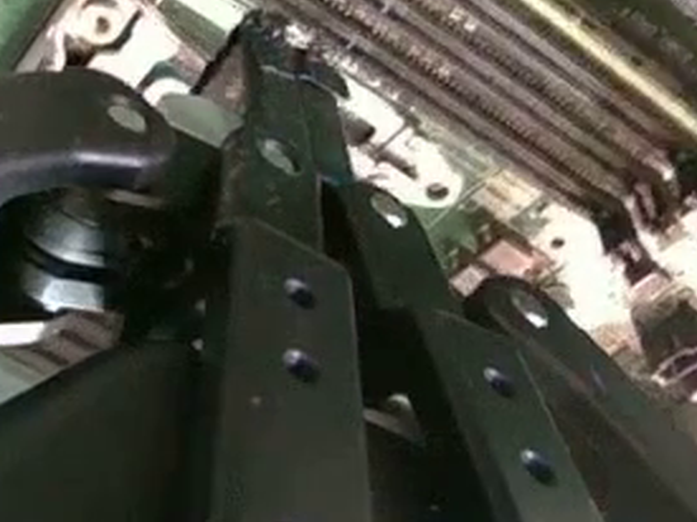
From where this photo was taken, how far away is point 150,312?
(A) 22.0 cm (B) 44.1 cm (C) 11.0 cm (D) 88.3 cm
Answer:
(C)
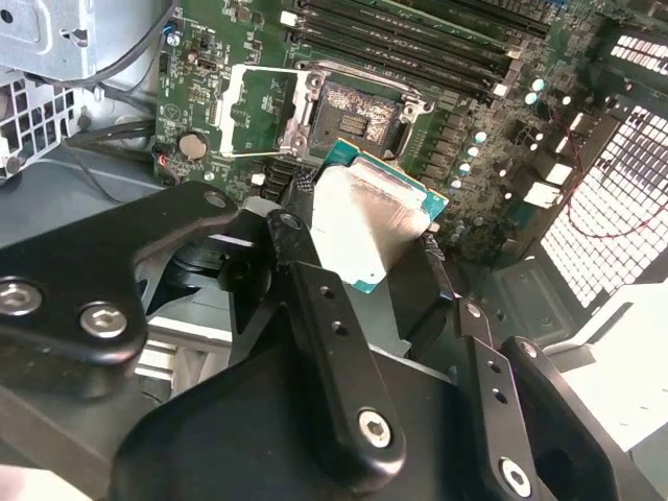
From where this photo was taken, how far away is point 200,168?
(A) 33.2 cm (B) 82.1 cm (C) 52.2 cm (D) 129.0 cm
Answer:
(A)
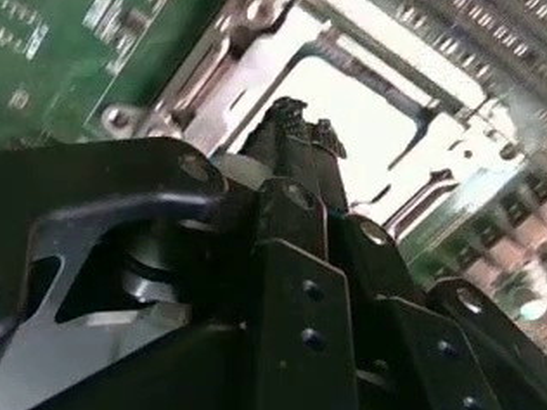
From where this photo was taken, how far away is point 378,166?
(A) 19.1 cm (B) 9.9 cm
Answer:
(A)
